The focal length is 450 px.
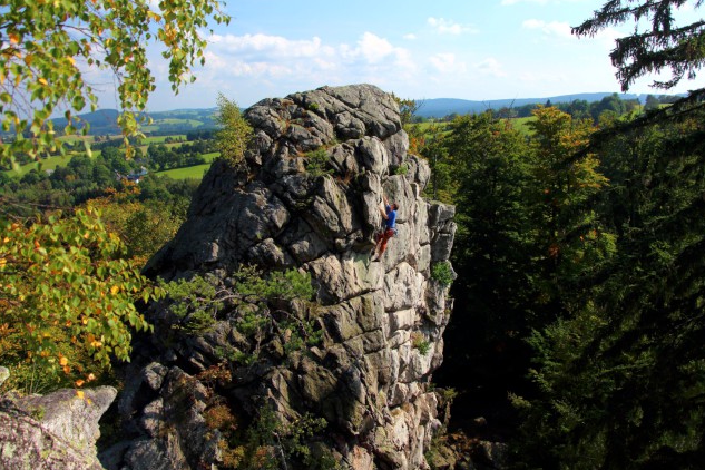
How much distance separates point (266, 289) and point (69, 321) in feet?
25.2

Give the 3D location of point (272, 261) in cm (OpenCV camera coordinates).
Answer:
(-250, 81, 1406)

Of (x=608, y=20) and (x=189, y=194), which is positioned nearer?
(x=608, y=20)

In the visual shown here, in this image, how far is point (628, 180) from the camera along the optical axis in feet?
34.1

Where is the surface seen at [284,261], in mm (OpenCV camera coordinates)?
(-2133, 818, 14174)

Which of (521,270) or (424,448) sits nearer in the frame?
(424,448)

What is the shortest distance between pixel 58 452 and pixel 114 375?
8.42 m

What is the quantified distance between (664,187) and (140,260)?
67.0 feet

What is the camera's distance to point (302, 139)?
15.8m

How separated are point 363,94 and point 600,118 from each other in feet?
130

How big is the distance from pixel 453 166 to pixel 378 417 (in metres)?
26.0

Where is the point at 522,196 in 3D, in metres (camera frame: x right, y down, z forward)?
(9.85, -2.23, 26.14)

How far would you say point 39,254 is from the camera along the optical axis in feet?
14.6

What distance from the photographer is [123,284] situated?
5.23 meters

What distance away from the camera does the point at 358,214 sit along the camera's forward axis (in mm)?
15285

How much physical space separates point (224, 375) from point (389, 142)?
10.5 metres

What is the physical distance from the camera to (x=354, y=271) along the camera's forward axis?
15.3 meters

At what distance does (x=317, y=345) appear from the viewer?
13.5 m

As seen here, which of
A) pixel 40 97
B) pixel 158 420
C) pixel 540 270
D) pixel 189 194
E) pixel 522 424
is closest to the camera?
pixel 40 97

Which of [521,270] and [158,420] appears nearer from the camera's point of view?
[158,420]

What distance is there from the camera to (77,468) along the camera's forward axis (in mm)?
6418

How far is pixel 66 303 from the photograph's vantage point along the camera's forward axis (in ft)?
15.9

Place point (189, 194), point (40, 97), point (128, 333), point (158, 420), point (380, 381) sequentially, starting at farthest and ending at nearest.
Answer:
point (189, 194) > point (380, 381) > point (158, 420) > point (128, 333) > point (40, 97)
